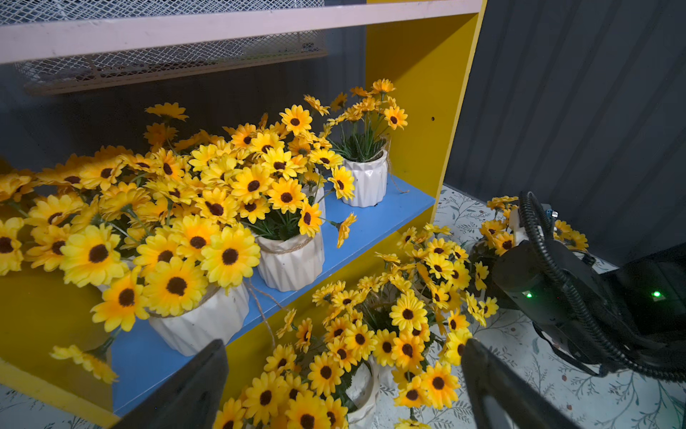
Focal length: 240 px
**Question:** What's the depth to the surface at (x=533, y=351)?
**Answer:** 376 mm.

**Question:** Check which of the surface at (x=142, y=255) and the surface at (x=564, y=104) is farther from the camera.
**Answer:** The surface at (x=564, y=104).

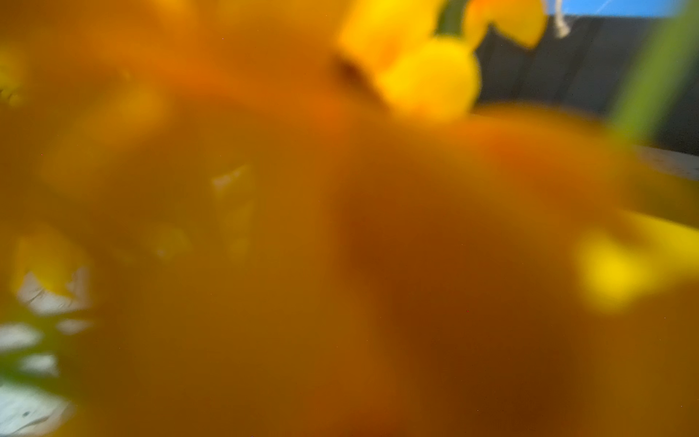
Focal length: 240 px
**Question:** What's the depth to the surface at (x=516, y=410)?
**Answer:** 51 mm.

